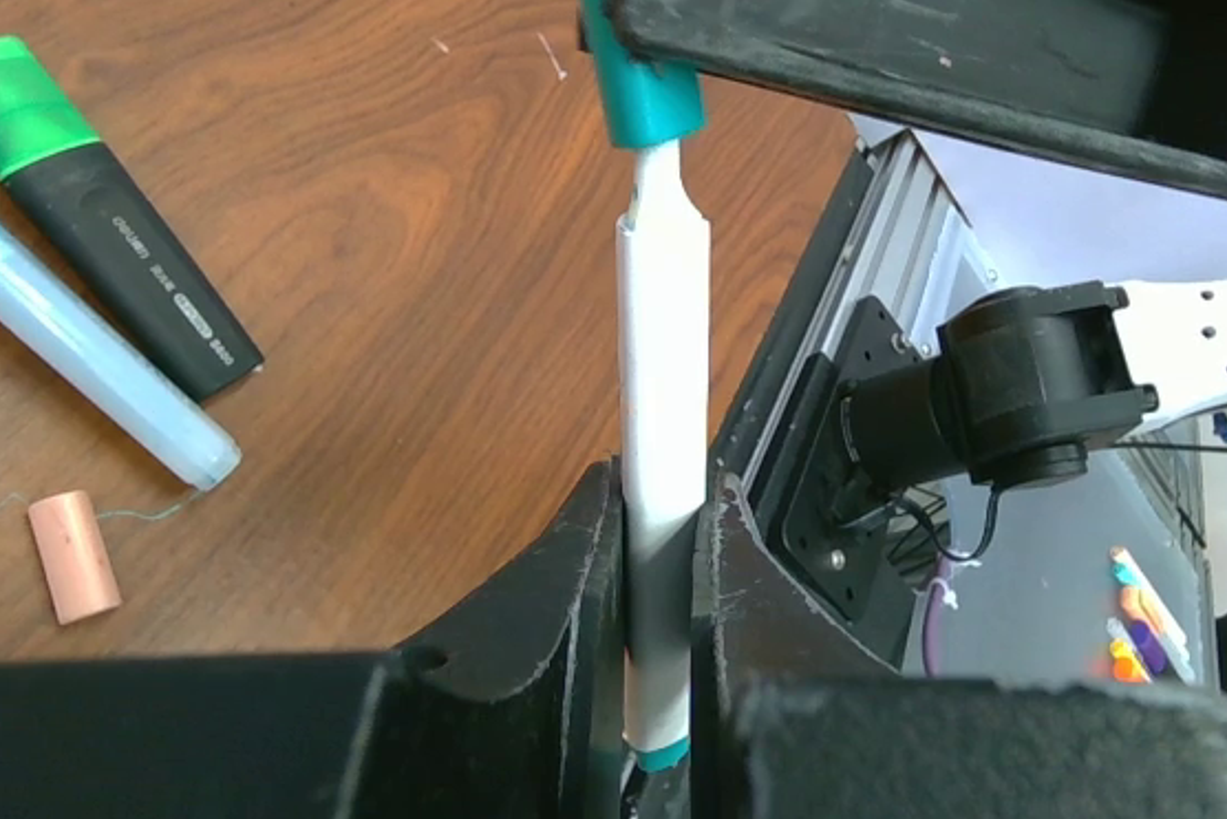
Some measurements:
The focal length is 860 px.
<question>With x increasing toward the image's left edge, which of the pink cap at (84, 590) or the light-blue cap at (652, 104) has the larger x?</question>
<answer>the pink cap</answer>
<question>If the light-blue cap at (652, 104) were put where the pink cap at (84, 590) is and the pink cap at (84, 590) where the light-blue cap at (652, 104) is, would the pink cap at (84, 590) be moving away from the camera?</question>
<answer>no</answer>
<question>Would the pink cap at (84, 590) get closer to the centre if the camera's view shifted left?</question>
<answer>yes</answer>
<question>Compared with the light-blue cap at (652, 104), does the pink cap at (84, 590) need the focus ring turned more toward infinity?</question>
<answer>yes</answer>
